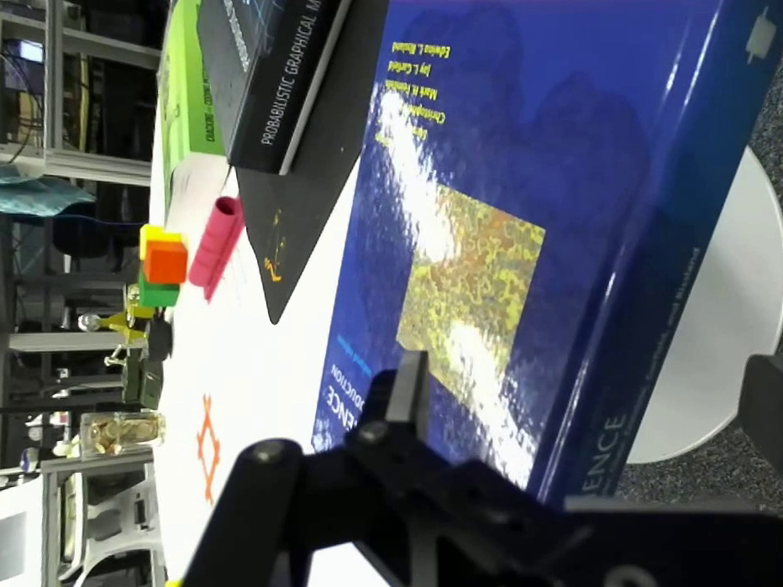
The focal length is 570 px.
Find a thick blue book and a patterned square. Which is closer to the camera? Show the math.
Thick blue book: pixel (567, 107), depth ≈ 18.1 cm
Patterned square: pixel (477, 244), depth ≈ 21.5 cm
Compare the depths: 18.1 < 21.5
Closer to the camera: thick blue book
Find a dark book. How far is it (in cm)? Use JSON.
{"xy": [268, 39], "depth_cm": 38.8}
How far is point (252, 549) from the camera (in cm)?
8.2
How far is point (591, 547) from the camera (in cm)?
8.0
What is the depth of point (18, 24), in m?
2.394
